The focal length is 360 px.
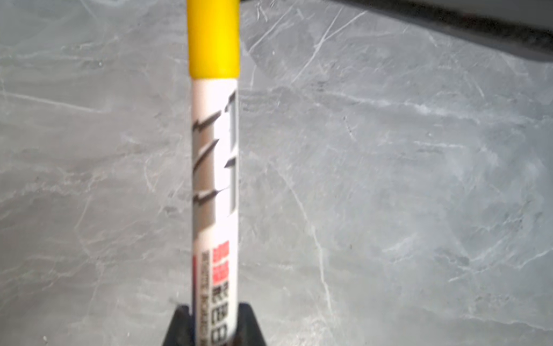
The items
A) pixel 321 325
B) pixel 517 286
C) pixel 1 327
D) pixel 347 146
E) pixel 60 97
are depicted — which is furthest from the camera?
pixel 517 286

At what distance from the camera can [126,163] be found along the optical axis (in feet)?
0.658

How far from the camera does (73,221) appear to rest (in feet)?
0.595

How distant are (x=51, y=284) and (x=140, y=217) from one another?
5.2 cm

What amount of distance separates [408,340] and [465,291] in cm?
6.2

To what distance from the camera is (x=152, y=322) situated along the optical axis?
0.625ft

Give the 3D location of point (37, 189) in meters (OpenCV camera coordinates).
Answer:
(-0.127, 0.009, 0.176)

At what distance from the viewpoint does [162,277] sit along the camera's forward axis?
7.77 inches

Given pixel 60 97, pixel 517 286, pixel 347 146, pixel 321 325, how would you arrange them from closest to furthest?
pixel 60 97 → pixel 321 325 → pixel 347 146 → pixel 517 286

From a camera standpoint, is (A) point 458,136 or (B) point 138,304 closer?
(B) point 138,304

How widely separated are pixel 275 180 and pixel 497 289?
0.602 feet

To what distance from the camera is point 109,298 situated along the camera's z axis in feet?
0.600

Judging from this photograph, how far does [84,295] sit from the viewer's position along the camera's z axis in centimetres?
17.8

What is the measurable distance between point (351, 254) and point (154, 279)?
0.421 ft

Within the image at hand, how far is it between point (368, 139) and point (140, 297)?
0.191 meters

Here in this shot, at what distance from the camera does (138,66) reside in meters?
0.217

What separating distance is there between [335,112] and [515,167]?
0.178 meters

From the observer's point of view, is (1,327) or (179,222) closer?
(1,327)

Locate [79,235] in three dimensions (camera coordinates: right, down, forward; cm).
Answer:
(-10.4, 3.1, 18.2)

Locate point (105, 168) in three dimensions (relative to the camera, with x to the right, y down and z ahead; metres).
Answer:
(-0.098, -0.002, 0.195)

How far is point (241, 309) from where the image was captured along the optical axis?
9.5 centimetres

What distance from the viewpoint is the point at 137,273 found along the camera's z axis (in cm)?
19.2

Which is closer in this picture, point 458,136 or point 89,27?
point 89,27
